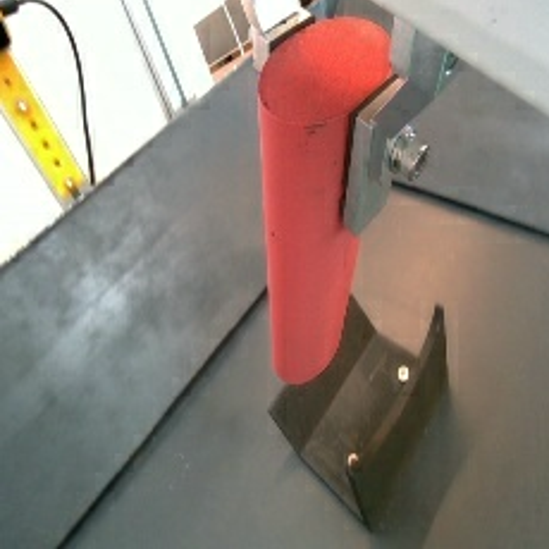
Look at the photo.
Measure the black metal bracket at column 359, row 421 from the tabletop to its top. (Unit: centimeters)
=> I'd say 6.9 centimetres.
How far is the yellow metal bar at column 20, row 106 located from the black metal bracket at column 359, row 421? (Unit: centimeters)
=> It comes to 44.8 centimetres.
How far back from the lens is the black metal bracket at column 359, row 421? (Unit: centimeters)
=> Roughly 33.0 centimetres from the viewpoint.
